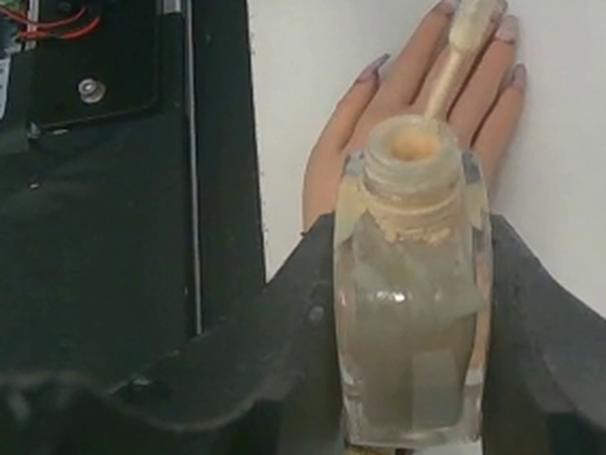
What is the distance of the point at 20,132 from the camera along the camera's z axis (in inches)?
18.08

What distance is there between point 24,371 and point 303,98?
0.18 m

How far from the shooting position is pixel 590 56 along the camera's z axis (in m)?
0.41

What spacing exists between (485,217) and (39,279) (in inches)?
13.73

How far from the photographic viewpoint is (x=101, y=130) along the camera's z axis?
45.2 centimetres

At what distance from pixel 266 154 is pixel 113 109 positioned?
86mm

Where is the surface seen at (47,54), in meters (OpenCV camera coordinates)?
(-0.140, -0.097, 0.474)

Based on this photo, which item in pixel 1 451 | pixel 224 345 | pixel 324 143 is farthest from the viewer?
pixel 324 143

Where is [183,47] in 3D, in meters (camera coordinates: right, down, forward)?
(-0.065, -0.100, 0.464)

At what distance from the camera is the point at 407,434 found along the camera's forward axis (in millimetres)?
115

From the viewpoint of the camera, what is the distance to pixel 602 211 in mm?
383

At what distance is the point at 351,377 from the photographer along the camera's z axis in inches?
4.41

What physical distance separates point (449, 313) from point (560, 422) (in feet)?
0.14

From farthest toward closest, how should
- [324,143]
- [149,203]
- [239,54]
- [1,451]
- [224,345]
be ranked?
[239,54] → [149,203] → [324,143] → [224,345] → [1,451]

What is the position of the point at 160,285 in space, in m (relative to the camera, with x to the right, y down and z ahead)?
(-0.066, 0.027, 0.413)

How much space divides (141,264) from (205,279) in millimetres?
32

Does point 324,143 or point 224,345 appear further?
point 324,143

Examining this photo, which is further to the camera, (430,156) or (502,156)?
(502,156)

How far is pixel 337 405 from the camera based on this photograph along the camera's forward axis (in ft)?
0.38

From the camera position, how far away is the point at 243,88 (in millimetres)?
452

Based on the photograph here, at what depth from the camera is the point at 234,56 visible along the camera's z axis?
461 mm

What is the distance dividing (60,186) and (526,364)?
390 mm
